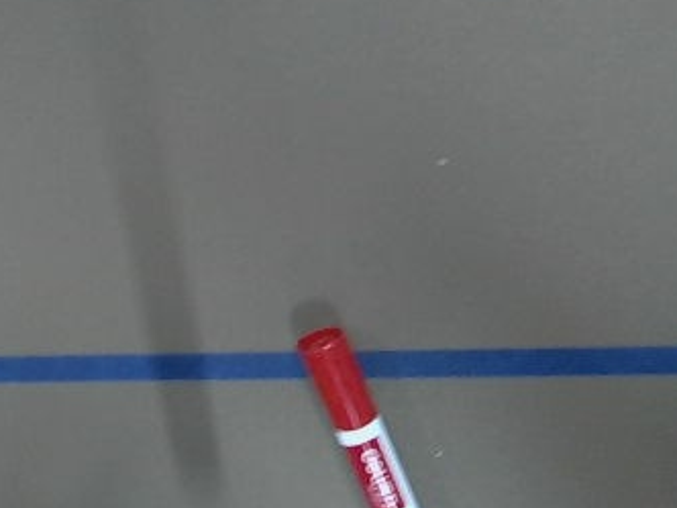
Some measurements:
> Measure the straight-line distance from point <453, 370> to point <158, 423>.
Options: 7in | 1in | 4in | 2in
4in
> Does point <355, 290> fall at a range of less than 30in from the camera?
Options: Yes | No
Yes
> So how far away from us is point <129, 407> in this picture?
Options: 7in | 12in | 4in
12in
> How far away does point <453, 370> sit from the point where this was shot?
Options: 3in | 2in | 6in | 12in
12in
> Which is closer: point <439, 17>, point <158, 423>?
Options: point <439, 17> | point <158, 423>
point <439, 17>
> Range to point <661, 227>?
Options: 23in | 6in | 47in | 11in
11in
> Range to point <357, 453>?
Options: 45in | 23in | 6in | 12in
12in
